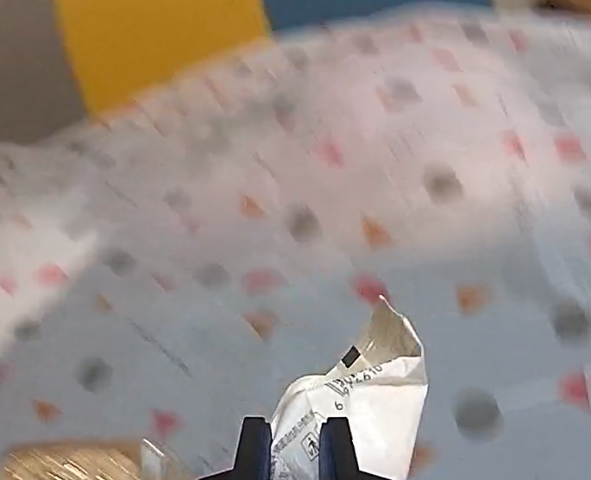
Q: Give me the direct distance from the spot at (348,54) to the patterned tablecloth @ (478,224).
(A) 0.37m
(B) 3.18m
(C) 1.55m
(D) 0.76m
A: A
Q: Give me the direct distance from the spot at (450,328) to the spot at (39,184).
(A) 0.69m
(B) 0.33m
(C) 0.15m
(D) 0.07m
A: A
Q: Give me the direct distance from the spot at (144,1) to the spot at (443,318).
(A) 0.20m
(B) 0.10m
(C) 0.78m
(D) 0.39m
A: C
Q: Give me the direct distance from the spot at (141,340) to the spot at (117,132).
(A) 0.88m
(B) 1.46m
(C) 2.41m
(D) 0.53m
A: D
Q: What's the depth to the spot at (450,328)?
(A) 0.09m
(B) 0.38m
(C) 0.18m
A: B
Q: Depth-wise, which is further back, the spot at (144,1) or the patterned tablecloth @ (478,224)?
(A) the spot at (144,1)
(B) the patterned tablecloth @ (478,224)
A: A
